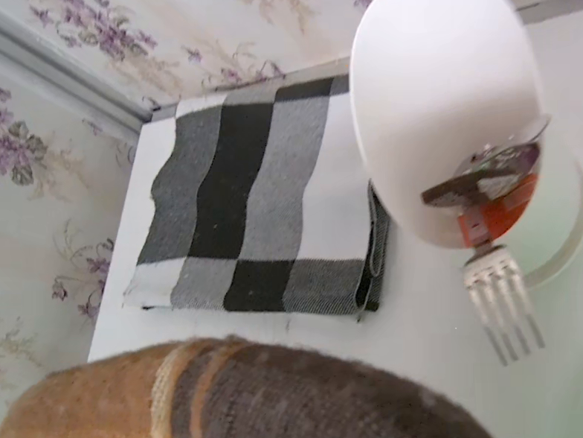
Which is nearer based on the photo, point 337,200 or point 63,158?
point 337,200

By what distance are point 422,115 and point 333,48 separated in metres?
0.297

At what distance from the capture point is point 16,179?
70.2cm

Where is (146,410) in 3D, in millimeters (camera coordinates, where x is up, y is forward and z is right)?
(-58, 173, -44)

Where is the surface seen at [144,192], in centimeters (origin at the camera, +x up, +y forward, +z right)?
(2.6, 70.0, -16.8)

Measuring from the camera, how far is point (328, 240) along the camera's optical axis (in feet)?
1.501

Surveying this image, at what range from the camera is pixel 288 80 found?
629 millimetres

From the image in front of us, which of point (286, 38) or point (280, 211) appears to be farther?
point (286, 38)

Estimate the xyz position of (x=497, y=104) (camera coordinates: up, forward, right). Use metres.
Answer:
(0.063, 0.278, 0.119)

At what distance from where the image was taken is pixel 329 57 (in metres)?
0.595

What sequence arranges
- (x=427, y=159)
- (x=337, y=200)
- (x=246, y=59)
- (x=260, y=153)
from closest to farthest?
(x=427, y=159)
(x=337, y=200)
(x=260, y=153)
(x=246, y=59)

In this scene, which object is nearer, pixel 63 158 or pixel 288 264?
pixel 288 264

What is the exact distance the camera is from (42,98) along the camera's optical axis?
0.731 meters

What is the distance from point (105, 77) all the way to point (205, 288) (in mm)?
340

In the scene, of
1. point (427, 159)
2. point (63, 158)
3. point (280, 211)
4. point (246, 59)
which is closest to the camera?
point (427, 159)

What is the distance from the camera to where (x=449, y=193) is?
29.3 centimetres

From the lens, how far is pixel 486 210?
11.12 inches

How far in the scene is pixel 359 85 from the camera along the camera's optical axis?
30.7cm

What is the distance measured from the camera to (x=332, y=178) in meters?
0.480

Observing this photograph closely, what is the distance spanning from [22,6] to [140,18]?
0.418 feet

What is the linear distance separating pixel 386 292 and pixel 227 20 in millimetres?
336

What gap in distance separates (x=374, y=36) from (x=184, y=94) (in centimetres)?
48.1

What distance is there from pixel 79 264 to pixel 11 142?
0.480ft
